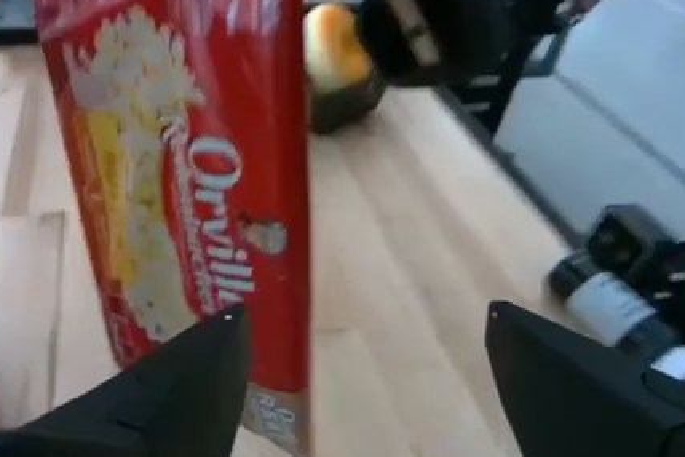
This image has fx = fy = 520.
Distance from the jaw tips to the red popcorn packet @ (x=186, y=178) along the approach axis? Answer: roughly 5.8 cm
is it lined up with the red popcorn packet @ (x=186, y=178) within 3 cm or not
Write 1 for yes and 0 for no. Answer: 0
